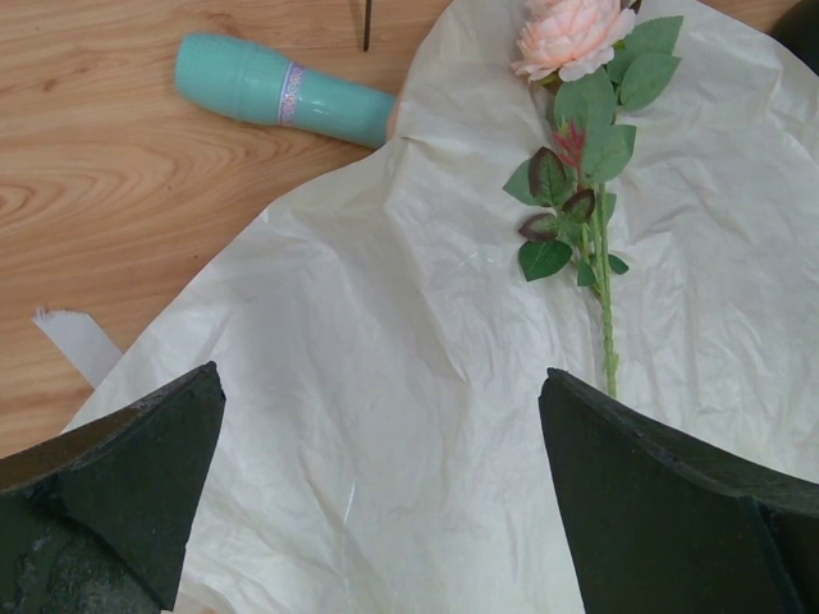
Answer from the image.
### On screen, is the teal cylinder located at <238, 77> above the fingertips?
yes

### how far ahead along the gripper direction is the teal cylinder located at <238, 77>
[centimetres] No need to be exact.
22

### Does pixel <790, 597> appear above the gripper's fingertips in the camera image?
no

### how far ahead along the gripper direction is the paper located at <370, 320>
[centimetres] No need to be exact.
11

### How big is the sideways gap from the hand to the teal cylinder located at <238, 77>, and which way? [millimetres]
83 to the left

